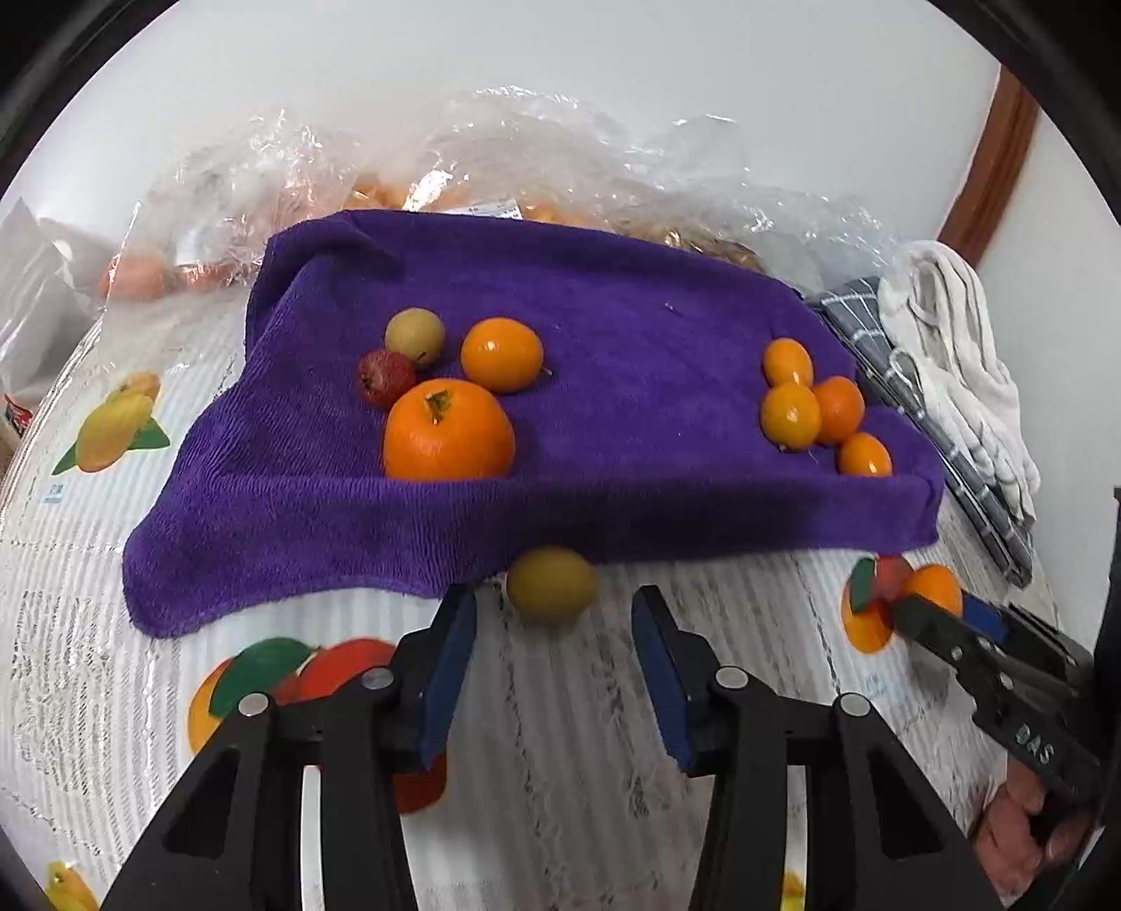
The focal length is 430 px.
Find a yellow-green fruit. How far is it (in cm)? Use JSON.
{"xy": [552, 584], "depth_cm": 11.4}
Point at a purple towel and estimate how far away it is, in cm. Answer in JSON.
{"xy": [631, 337], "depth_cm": 22.8}
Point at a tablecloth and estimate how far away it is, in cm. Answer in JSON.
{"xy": [561, 771], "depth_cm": 10.1}
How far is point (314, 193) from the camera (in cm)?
19.8
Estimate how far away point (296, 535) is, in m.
0.099
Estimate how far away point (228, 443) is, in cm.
9.6
